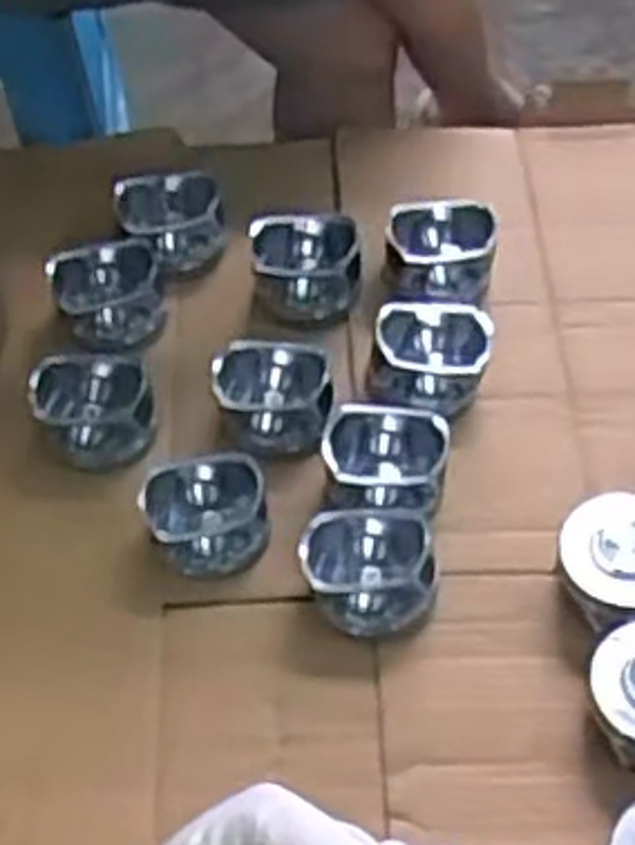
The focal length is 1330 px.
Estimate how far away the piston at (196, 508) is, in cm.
82.6
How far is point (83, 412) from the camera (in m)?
0.855
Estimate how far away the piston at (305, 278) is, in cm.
94.4
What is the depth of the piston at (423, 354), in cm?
89.6
